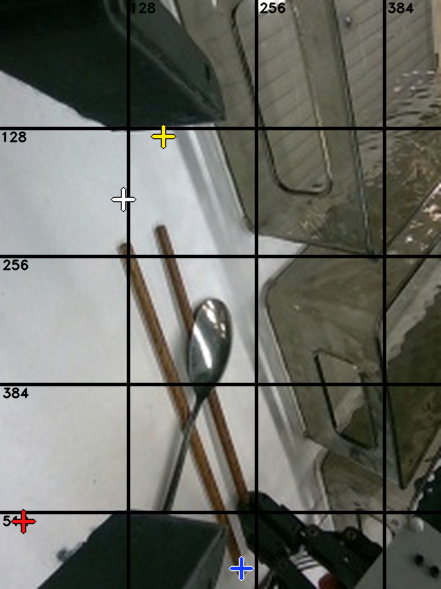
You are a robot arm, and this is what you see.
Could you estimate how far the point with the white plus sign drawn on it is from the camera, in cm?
20.7 cm
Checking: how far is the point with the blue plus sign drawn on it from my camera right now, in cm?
33.1 cm
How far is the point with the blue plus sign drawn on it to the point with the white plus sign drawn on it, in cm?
26.4 cm
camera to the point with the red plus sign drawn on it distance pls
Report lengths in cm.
20.7 cm
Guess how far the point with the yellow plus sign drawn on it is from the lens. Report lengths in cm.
21.5 cm
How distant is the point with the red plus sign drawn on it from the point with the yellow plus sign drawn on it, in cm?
17.5 cm
